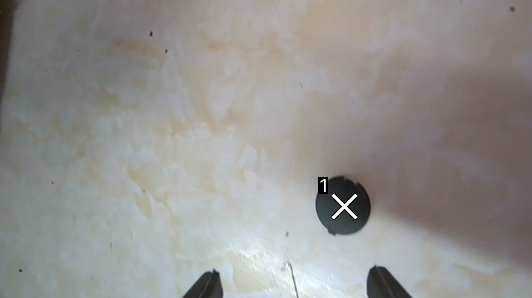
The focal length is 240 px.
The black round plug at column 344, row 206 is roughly 0.036 meters across.
